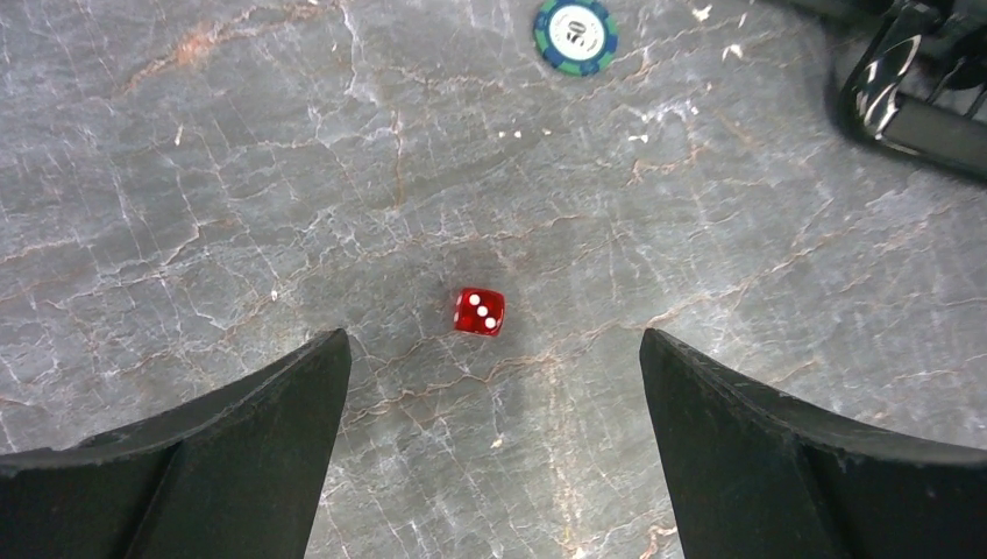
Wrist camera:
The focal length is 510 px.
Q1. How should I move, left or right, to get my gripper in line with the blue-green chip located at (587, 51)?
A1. Right

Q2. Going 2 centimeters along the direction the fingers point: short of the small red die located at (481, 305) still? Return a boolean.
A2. True

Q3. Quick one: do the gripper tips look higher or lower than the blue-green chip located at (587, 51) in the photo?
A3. Lower

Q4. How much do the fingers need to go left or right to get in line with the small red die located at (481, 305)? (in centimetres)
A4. 0.6 centimeters to the left

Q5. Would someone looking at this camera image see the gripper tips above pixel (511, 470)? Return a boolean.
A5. True

